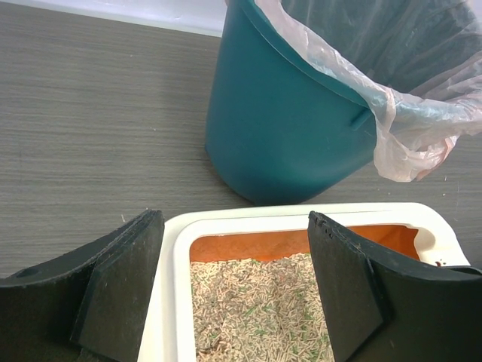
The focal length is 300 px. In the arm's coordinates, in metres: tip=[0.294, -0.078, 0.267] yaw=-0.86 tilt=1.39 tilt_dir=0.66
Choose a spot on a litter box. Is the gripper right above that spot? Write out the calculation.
Litter box: at (399, 224)
Spot straight below the gripper: (182, 292)
Offset right in the picture ≈ 0.226 m
Offset up in the picture ≈ 0.064 m
Picture right, in the arm's axes = (cos(yaw), sin(yaw)) = (cos(-0.86), sin(-0.86)) = (0.652, -0.758)
Picture up, in the arm's axes = (-sin(yaw), cos(yaw)) = (0.758, 0.652)
Move = offset right × picture right + offset up × picture up = 0.226 × (0.652, -0.758) + 0.064 × (0.758, 0.652) = (0.196, -0.130) m
New position = tip + move = (0.294, -0.078) + (0.196, -0.130) = (0.490, -0.208) m
Length of the move = √(0.196² + (-0.130)²) = 0.235 m
Lined up (within 0.02 m)? 0.235 ≥ 0.02, so no
